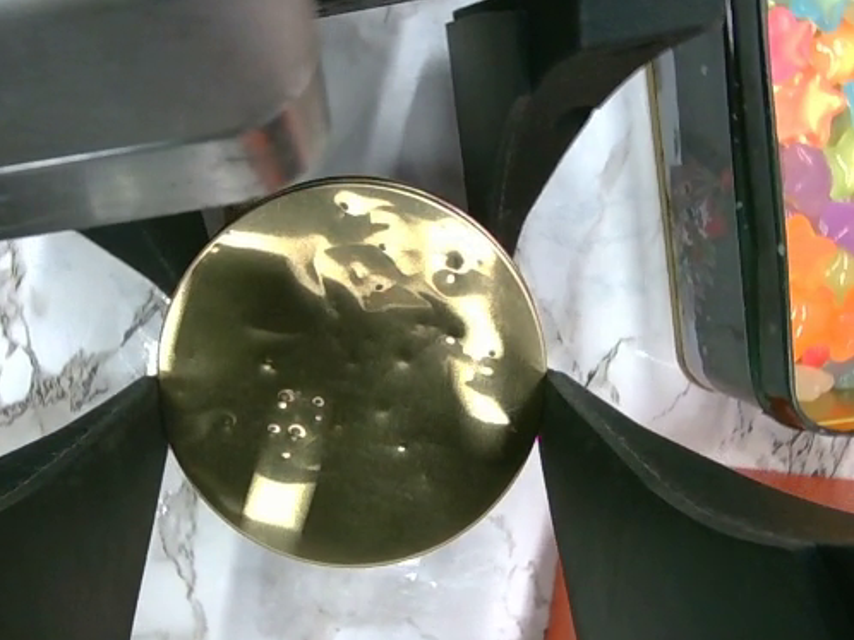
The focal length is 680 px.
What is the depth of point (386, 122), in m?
0.201
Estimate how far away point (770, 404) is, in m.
0.163
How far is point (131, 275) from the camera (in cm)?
20.3
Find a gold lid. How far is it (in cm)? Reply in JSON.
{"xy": [352, 345], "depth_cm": 13.8}
